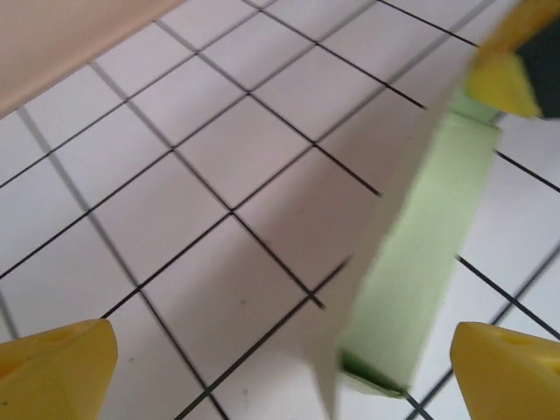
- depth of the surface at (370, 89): 35 centimeters
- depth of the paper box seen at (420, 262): 16 centimeters
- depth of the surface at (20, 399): 6 centimeters
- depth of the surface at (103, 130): 37 centimeters
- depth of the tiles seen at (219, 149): 34 centimeters
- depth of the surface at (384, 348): 15 centimeters
